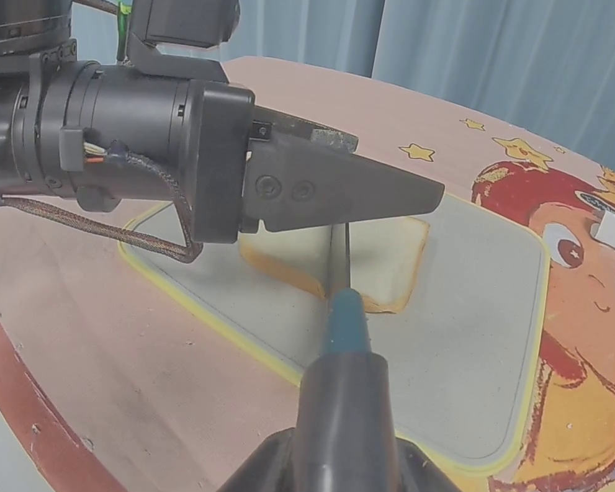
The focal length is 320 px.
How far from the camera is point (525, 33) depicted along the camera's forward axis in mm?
656

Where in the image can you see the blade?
(338, 256)

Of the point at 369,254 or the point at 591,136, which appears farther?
the point at 591,136

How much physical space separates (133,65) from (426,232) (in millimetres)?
182

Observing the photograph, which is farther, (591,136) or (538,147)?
(591,136)

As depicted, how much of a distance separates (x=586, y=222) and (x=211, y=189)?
334mm

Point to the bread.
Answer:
(388, 262)

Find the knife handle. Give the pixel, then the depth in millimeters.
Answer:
(343, 443), 61 millimeters

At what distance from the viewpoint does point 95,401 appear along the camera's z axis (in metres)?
0.125

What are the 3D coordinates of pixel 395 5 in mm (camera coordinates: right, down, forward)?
(222, -672, 755)

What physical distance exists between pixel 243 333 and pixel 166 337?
0.130 feet

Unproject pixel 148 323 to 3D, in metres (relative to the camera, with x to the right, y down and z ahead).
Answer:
(-0.083, 0.039, 0.158)

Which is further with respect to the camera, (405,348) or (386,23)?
(386,23)

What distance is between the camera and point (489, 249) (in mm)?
205

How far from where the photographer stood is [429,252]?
198mm

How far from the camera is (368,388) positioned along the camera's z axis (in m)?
0.069

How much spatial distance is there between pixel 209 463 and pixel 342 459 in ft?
0.267

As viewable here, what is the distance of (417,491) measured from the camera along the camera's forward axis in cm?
5.6

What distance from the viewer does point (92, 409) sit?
0.122 meters

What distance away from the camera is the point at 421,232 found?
0.199 metres
